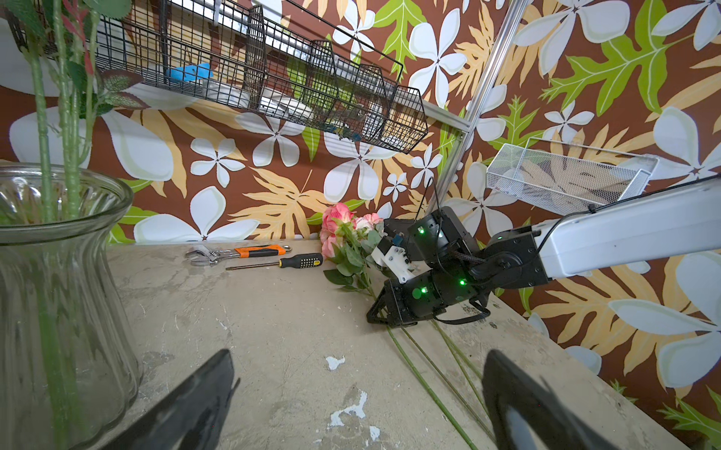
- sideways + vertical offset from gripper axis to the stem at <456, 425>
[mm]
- 135 millimeters right and 303 millimeters down
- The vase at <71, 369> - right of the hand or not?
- no
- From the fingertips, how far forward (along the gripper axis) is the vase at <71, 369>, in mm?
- about 67 millimeters
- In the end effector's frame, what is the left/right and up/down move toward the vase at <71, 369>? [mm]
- 229 millimeters left and 100 millimeters down
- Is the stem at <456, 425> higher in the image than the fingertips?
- no
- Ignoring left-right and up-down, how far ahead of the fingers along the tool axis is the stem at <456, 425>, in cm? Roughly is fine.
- about 13 centimeters
